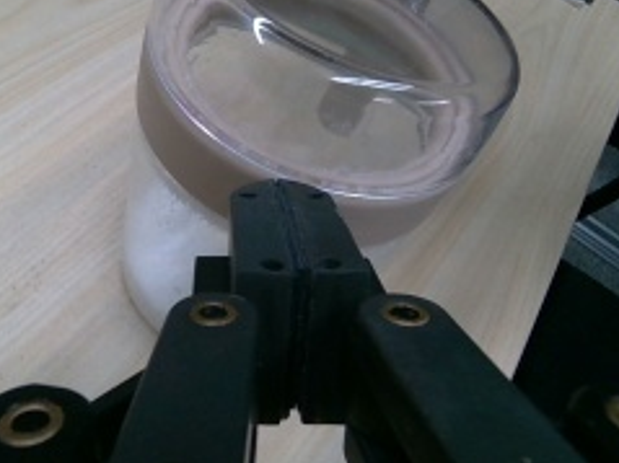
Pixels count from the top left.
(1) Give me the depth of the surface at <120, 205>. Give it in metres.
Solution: 0.200 metres
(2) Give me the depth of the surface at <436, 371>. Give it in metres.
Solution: 0.066 metres
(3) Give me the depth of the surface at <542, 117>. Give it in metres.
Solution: 0.312 metres
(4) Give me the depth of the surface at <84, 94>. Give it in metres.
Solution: 0.223 metres
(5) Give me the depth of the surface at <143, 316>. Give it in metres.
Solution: 0.178 metres
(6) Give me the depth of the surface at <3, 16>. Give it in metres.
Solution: 0.232 metres
